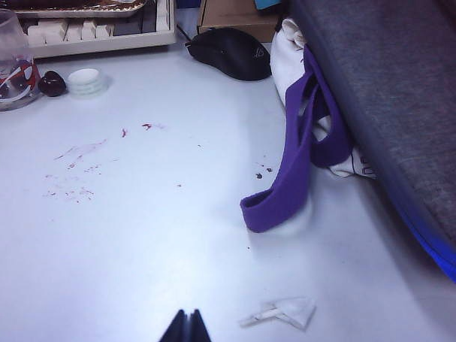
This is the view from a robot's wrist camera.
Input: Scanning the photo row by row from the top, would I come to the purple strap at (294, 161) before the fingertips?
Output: Yes.
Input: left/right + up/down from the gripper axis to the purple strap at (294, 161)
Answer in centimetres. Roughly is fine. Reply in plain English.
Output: The in-plane displacement from the gripper axis to the purple strap at (294, 161) amounts to 6cm right and 3cm down.
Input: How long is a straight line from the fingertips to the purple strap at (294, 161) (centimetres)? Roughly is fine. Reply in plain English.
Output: Measured at the fingertips, my distance to the purple strap at (294, 161) is 16cm.
